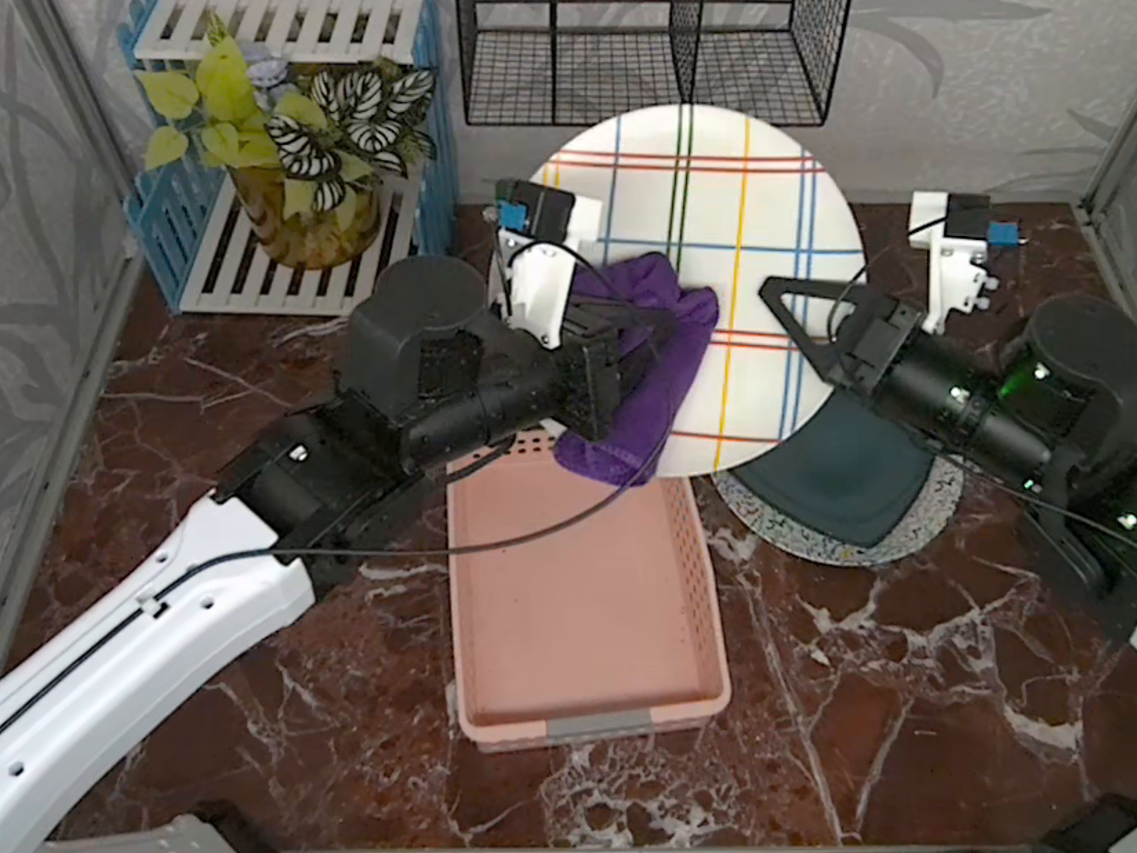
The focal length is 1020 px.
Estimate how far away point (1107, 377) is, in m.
0.50
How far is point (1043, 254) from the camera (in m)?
1.18
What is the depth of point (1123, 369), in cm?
50.5
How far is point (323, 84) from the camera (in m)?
0.94
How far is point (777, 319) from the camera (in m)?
0.65
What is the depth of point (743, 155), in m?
0.69
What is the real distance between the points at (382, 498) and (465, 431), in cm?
7.2
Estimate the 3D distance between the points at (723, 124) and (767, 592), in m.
0.46
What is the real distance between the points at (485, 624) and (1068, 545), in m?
0.53
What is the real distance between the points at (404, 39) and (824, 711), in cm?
72.2
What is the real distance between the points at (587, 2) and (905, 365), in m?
0.61
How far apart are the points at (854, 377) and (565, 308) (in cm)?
17.2
